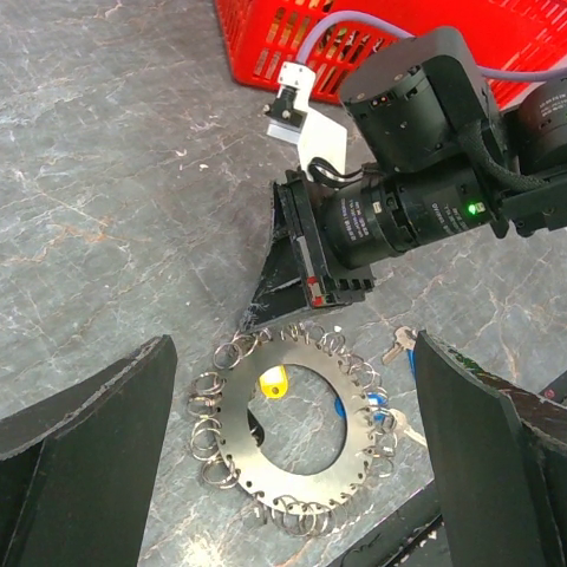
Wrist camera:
**Question:** Distance, please: fingertips to the yellow tag. (Unit: centimetres) Answer in JSON.
**Answer:** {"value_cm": 26.3}

**Question:** How far should the hand move laterally to line up with the key at [402, 336] (centimetres)? Answer in JSON. Count left as positive.
**Answer:** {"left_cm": -9.9}

**Question:** How far is it, along the gripper's heading, from the fingertips to the key at [402, 336] (centimetres)? Answer in JSON.
**Answer:** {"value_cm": 19.3}

